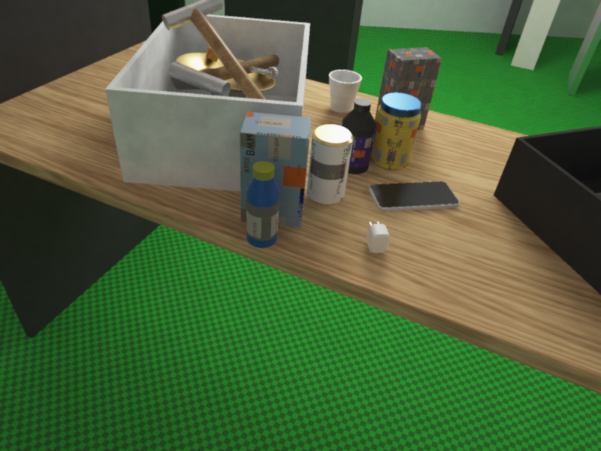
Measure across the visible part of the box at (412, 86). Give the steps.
Real span ≈ 10.6 cm
Edge pixels: (382, 80), (432, 90)
Apparent span = √((432 - 382)² + (90 - 80)²) = 51 px
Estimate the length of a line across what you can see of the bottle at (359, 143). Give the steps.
Real span ≈ 13.9 cm
Edge pixels: (359, 98), (359, 174)
Apparent span = 174 - 98 = 76 px
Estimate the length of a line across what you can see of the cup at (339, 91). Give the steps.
Real span ≈ 6.0 cm
Edge pixels: (330, 91), (357, 91)
Apparent span = 357 - 330 = 27 px
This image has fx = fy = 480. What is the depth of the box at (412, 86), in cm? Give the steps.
Distance = focal length · real span / apparent span = 480 · 10.6 / 51 = 99.8 cm
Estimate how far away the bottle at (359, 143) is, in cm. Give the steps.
Distance = focal length · real span / apparent span = 480 · 13.9 / 76 = 87.8 cm
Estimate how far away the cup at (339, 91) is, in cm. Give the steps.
Distance = focal length · real span / apparent span = 480 · 6.0 / 27 = 106.7 cm
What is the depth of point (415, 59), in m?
0.948
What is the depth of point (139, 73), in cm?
84.3
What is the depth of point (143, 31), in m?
1.341
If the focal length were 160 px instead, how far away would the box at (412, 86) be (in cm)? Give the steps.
Distance = focal length · real span / apparent span = 160 · 10.6 / 51 = 33.3 cm
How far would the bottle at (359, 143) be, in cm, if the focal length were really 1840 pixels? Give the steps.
Distance = focal length · real span / apparent span = 1840 · 13.9 / 76 = 336.5 cm
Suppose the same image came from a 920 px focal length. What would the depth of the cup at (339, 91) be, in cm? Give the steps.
Distance = focal length · real span / apparent span = 920 · 6.0 / 27 = 204.4 cm
